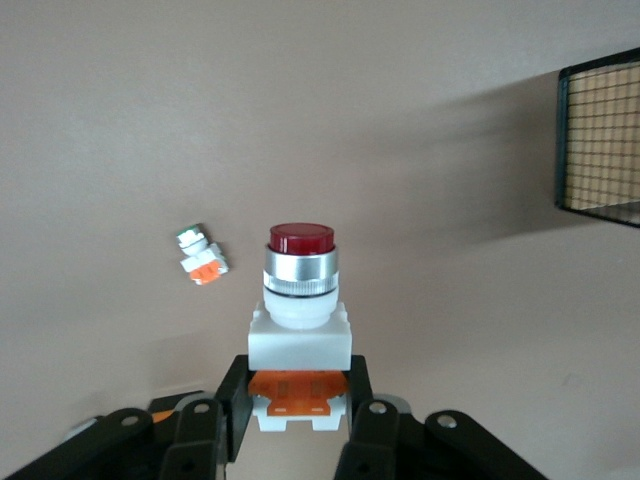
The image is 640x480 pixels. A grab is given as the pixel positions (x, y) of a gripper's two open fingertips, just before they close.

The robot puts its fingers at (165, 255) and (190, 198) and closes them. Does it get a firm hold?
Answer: No

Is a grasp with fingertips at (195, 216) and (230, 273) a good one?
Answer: Yes

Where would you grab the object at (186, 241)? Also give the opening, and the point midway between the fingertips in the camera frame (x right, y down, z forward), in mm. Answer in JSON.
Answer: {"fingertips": [[177, 263], [230, 244]], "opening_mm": 65, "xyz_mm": [-137, 11, 444]}

